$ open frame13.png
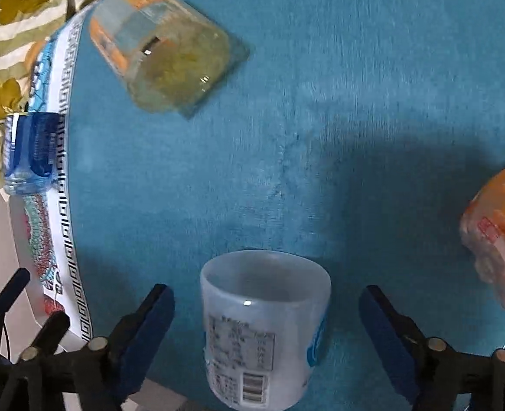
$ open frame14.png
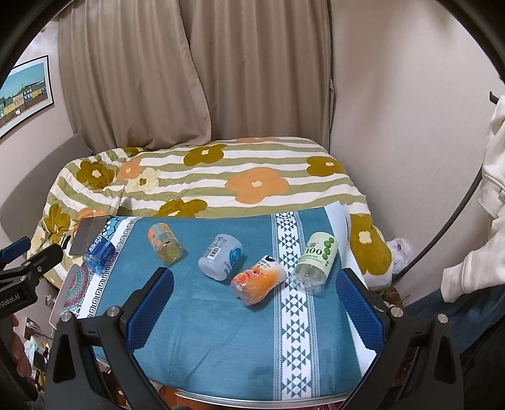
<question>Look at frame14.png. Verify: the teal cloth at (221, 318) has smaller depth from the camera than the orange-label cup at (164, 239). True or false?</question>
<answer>true</answer>
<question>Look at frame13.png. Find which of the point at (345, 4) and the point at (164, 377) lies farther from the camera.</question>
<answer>the point at (164, 377)</answer>
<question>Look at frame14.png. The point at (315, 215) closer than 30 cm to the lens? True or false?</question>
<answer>false</answer>
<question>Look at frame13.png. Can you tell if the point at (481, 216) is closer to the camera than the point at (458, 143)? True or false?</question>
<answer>true</answer>
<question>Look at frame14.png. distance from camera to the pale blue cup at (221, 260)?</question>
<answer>33 cm</answer>
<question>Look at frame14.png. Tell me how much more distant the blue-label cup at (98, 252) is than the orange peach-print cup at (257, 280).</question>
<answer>5 cm</answer>
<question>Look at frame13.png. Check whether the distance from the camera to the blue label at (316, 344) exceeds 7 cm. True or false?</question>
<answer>true</answer>
